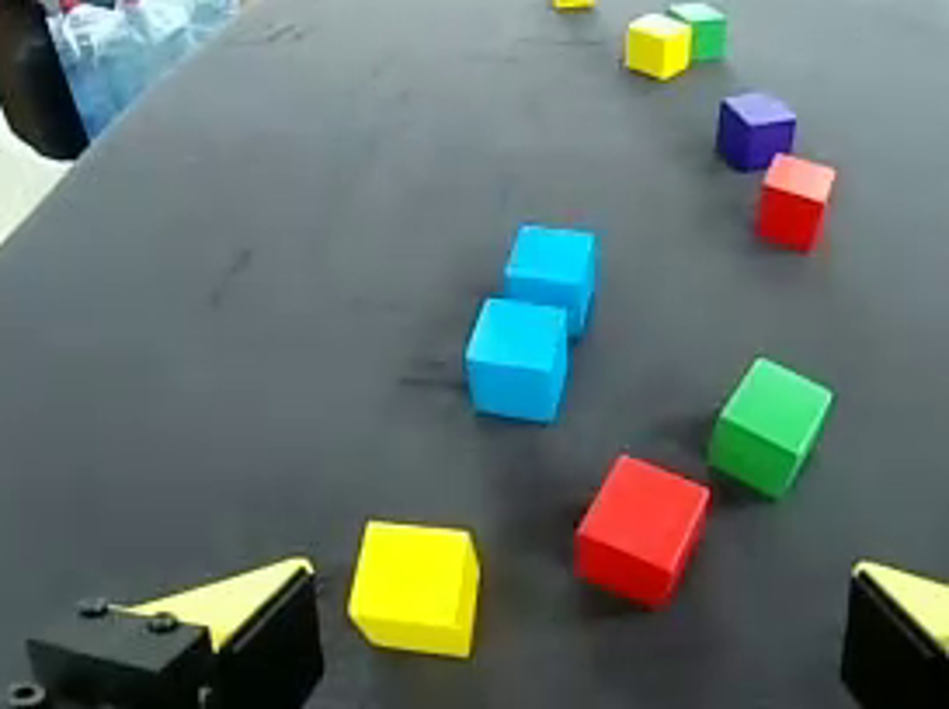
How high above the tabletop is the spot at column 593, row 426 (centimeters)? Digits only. 0.0
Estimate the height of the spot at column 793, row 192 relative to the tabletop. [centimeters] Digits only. 2.9
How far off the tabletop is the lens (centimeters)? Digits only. 21.8
